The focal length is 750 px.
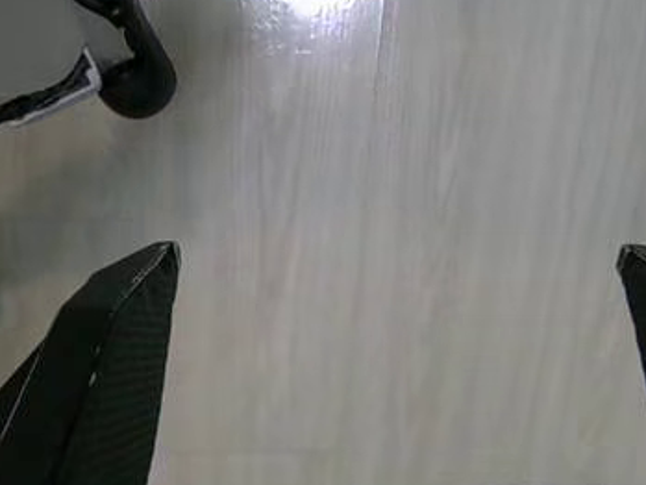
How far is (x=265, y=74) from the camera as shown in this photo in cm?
57.2

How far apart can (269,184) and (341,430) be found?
236mm

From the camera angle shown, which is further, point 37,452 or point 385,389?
point 385,389

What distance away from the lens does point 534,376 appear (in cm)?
67.6

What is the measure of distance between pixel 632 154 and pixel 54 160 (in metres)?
0.470

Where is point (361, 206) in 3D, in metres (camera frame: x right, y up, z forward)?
(0.032, 0.031, 0.616)

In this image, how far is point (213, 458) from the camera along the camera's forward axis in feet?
2.244

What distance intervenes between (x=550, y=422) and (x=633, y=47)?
341 millimetres

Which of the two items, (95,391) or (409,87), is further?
(409,87)

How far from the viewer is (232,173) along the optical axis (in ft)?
1.961

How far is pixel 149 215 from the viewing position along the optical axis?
0.605 metres

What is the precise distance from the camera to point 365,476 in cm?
69.8

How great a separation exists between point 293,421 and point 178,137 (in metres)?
0.271

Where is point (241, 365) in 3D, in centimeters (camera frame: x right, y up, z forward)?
(-7.0, -10.4, 65.6)

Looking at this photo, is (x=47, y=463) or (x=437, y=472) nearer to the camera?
(x=47, y=463)

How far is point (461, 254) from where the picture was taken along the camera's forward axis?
0.635 m

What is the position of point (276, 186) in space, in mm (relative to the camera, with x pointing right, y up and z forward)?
(-37, 47, 604)

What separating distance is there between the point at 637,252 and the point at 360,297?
539mm

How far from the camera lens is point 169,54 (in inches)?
22.10

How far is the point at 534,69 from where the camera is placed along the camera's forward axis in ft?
1.910

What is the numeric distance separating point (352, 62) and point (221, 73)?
0.102 meters
